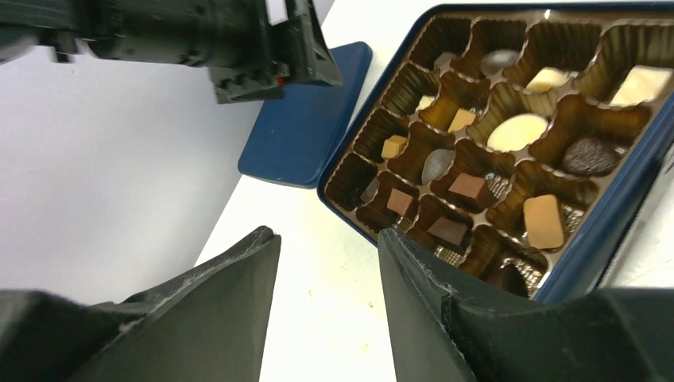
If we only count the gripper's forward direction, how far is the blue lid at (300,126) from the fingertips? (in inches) 10.1 in
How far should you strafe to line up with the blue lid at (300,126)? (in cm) left by 3.8 cm
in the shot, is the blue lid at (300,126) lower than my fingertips no
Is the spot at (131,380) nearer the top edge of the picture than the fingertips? no
